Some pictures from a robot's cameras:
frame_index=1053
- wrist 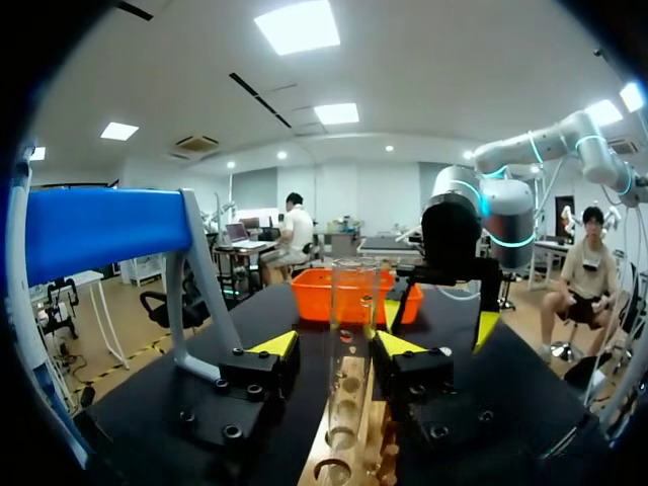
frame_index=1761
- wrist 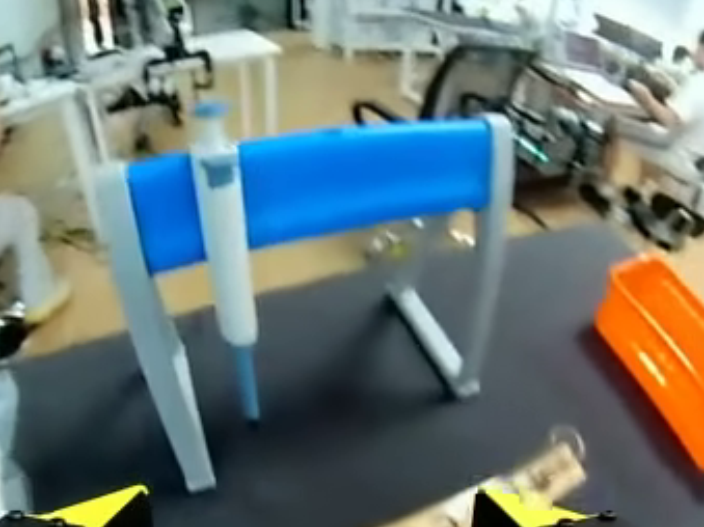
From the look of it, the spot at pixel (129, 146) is 249.3 centimeters from the camera.
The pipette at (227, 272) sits 24.5 centimeters from the camera.
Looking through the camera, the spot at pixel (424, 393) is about 44.7 centimeters away.
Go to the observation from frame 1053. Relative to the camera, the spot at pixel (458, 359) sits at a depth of 29.3 centimeters.
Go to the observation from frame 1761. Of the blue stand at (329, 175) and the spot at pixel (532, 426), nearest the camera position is the blue stand at (329, 175).
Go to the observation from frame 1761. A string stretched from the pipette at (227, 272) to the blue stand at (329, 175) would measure 9.1 centimeters.
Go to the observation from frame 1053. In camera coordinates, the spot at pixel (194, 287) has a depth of 111.6 centimeters.
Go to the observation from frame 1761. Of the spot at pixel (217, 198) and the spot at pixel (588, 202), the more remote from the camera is the spot at pixel (588, 202).
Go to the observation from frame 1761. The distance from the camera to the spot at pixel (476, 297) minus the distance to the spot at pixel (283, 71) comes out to -334.6 centimeters.
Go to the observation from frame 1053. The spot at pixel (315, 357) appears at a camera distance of 33.4 centimeters.
